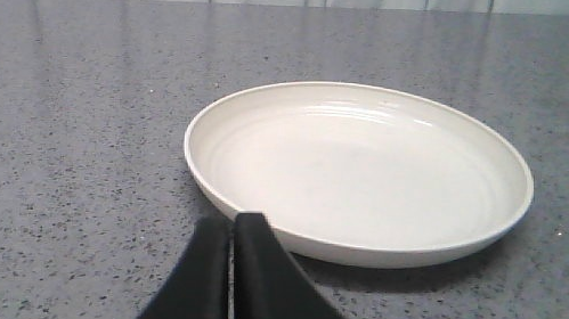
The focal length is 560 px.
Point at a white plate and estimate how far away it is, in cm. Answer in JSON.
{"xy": [371, 177], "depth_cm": 34.4}
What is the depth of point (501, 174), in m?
0.328
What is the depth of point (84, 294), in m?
0.258
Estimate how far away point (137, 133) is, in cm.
40.6
